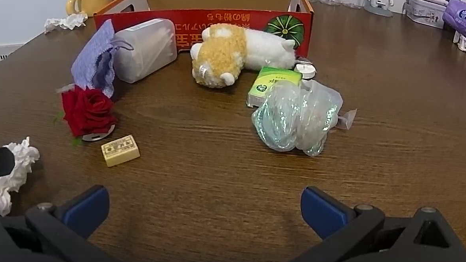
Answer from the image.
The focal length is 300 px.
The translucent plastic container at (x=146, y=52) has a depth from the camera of 36 cm.
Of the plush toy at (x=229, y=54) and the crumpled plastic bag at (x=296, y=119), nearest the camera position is the crumpled plastic bag.
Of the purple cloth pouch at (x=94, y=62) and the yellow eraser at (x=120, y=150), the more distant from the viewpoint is the purple cloth pouch.
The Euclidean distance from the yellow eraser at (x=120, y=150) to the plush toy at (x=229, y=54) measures 16 cm.
